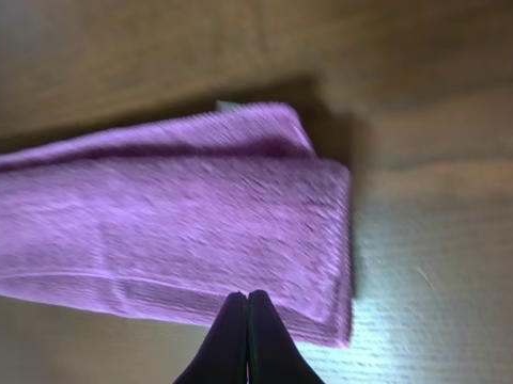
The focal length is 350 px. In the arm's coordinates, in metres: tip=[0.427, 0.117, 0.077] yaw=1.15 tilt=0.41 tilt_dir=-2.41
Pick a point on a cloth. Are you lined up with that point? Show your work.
Cloth: at (125, 222)
Going straight down, the gripper lands at: (301, 228)
Error right in the image ≈ -0.101 m
Error up in the image ≈ -0.011 m
Image right, in the arm's axes = (cos(yaw), sin(yaw)) = (cos(1.15), sin(1.15)) = (0.408, 0.913)
Image up, in the arm's axes = (-sin(yaw), cos(yaw)) = (-0.913, 0.408)
Move = error right × image right + error up × image up = -0.101 × (0.408, 0.913) + (-0.011) × (-0.913, 0.408) = (-0.031, -0.097) m
Goal = tip + move = (0.427, 0.117) + (-0.031, -0.097) = (0.396, 0.020) m
Length of the move = √((-0.031)² + (-0.097)²) = 0.102 m
Lined up (within 0.02 m)? 0.102 ≥ 0.02, so no
